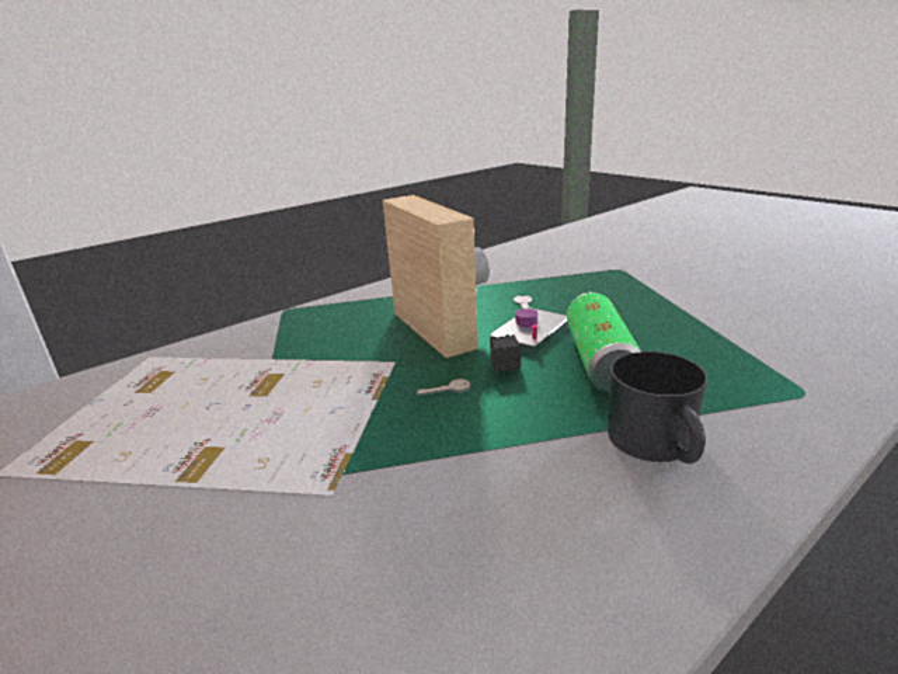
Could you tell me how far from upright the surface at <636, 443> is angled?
2°
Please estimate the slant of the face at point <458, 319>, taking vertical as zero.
0°
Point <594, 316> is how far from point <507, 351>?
0.095 metres
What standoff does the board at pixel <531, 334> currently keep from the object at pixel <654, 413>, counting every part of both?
0.138 metres
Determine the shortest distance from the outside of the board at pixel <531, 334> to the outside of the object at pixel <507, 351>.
0.016 metres
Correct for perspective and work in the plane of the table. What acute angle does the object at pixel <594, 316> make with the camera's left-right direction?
88°
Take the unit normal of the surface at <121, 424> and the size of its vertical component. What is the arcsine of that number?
90°
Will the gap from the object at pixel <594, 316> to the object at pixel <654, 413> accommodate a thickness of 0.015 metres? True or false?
true
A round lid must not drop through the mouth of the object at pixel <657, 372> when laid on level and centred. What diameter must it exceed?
0.070 metres
